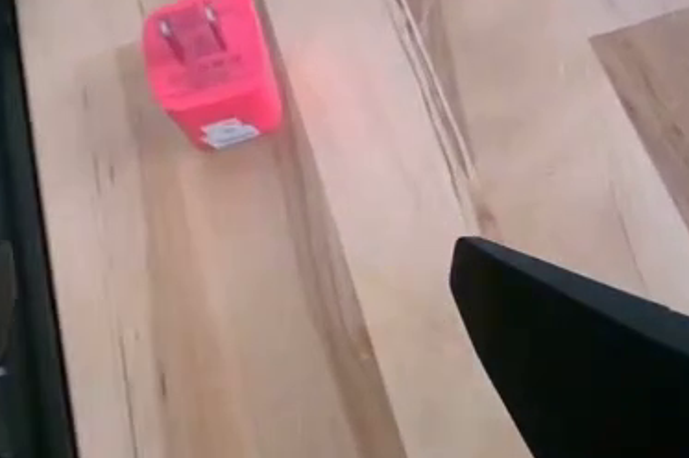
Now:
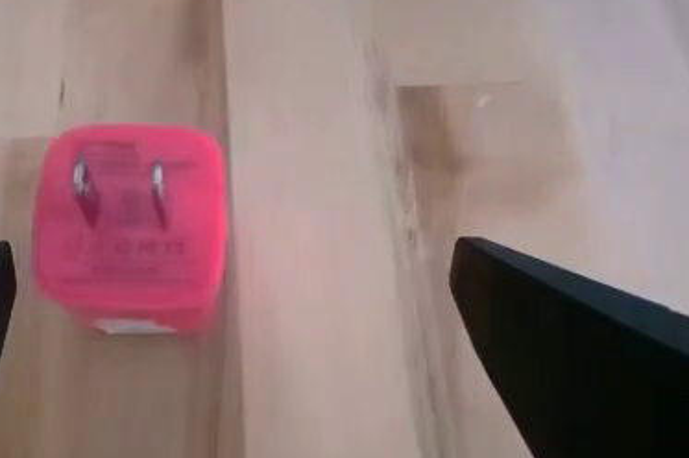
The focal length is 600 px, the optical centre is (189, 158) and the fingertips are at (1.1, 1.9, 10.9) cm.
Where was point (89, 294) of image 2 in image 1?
[189, 100]
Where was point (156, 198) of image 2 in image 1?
[215, 31]
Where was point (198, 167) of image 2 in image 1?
[238, 7]
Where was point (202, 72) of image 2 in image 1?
out of view
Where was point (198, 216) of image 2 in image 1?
[244, 35]
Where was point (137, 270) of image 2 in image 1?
[214, 78]
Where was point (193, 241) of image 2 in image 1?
[245, 51]
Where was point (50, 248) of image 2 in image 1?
[160, 82]
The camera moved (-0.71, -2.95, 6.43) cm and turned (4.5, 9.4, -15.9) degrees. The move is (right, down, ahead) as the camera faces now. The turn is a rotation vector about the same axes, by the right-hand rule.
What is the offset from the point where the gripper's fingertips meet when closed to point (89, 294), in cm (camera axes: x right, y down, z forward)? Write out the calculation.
Match in image 1: (189, 100)
Lens distortion: small
With the camera's turn undone = (189, 100) rotated by (-4.5, -9.4, 15.9) degrees = (101, 135)
Parallax in y = 135 - 294 = -159 px
Pixels from centre = 135 - 158 = -23 px
Depth = (focal length * move down - pixels from centre * move ahead) / parallax = (600 * (-2.95) - (-23) * 6.43) / (-159) = (-1770 - (-147.89)) / (-159) = -1622.11 / (-159) = 10.2 cm
Right of the camera = (x - centre x) * depth / focal length = (89 - 189) * 10.2 / 600 = -1.7 cm
Down from the camera = (y - centre y) * depth / focal length = (294 - 158) * 10.2 / 600 = 2.3 cm
Offset = (right, down, depth) - fingertips = (-1.7, 2.3, 10.2) - (1.1, 1.9, 10.9) = (-2.8, 0.4, -0.7) cm
Between the fingers? maybe
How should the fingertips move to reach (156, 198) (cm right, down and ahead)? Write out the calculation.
Match in image 1: (215, 31)
Lens distortion: small
With the camera's turn undone = (215, 31) rotated by (-4.5, -9.4, 15.9) degrees = (145, 77)
Parallax in y = 77 - 198 = -121 px
Pixels from centre = 77 - 158 = -81 px
Depth = (focal length * move down - pixels from centre * move ahead) / parallax = (600 * (-2.95) - (-81) * 6.43) / (-121) = (-1770 - (-520.83)) / (-121) = -1249.17 / (-121) = 10.3 cm
Right of the camera = (x - centre x) * depth / focal length = (156 - 189) * 10.3 / 600 = -0.6 cm
Down from the camera = (y - centre y) * depth / focal length = (198 - 158) * 10.3 / 600 = 0.7 cm
Offset = (right, down, depth) - fingertips = (-0.6, 0.7, 10.3) - (1.1, 1.9, 10.9) = (-1.7, -1.2, -0.6) cm
Between the fingers? maybe
